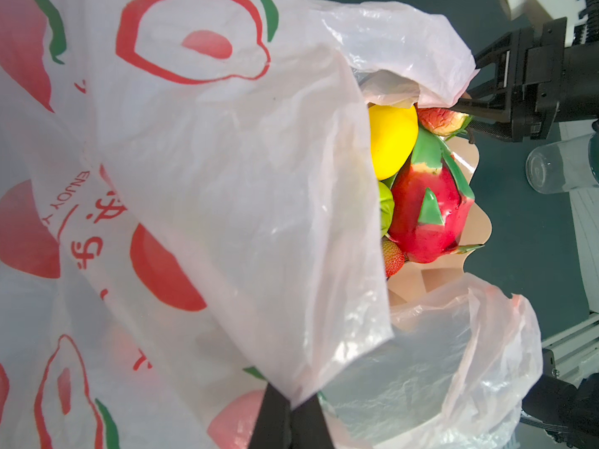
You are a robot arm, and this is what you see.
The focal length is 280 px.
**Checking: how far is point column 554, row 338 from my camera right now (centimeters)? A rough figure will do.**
55 cm

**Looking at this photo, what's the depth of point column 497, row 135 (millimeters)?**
258 mm

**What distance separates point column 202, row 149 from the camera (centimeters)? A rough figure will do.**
8 cm

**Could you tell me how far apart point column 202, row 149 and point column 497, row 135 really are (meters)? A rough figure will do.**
0.27 m

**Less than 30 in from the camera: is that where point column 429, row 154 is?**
yes

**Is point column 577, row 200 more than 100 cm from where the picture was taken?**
no

